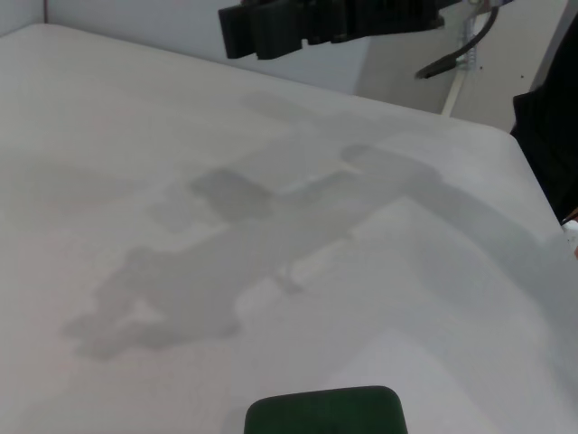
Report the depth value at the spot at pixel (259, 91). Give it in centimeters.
59.4 centimetres
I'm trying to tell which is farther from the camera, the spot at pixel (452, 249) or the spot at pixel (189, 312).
the spot at pixel (452, 249)
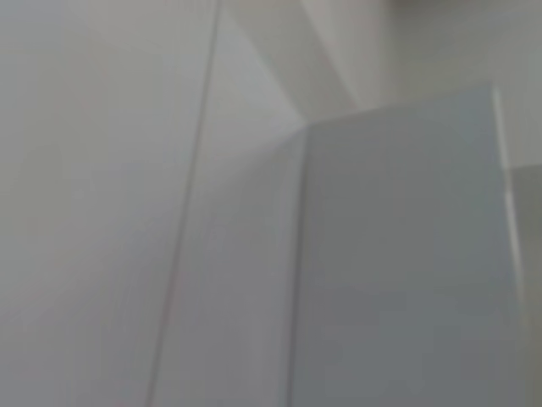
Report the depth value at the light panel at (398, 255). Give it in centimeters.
90.0 centimetres
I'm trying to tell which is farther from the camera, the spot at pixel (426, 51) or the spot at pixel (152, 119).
the spot at pixel (426, 51)
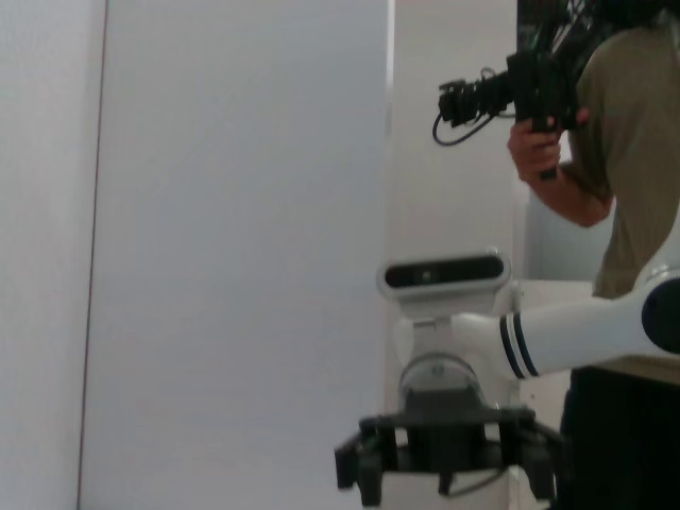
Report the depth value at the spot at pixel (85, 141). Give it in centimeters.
79.5 centimetres
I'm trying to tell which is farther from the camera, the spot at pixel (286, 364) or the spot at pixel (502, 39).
the spot at pixel (502, 39)
